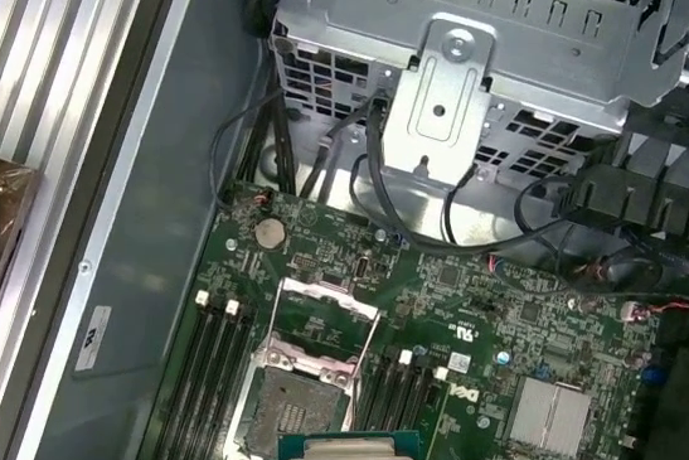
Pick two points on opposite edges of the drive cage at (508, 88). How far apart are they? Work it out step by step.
True size ~ 21.4 cm
Endpoints: (284, 88), (673, 88)
Size in pixels = 673 - 284 = 389 px
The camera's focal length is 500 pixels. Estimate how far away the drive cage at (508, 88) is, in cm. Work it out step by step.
Distance = focal length * true size / size in pixels = 500 * 21.4 / 389 = 27.5 cm
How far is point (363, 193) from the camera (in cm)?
35.2
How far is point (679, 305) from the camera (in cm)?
29.6
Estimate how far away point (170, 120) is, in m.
0.220
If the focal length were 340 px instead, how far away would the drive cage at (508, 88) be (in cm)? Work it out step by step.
Distance = focal length * true size / size in pixels = 340 * 21.4 / 389 = 18.7 cm
